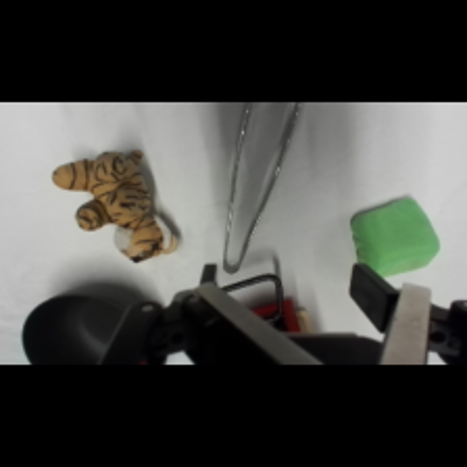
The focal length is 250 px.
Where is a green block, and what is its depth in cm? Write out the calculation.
Position in the image: (397, 236)
Opposite edges: (384, 208), (405, 271)
Size in pixels = √((405 - 384)² + (271 - 208)²) = 66 px
True size ≈ 7.4 cm
Distance = focal length × true size / size in pixels = 250 × 7.4 / 66 = 28.0 cm
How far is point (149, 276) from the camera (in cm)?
34.8
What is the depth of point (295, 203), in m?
0.31
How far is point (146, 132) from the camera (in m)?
0.29
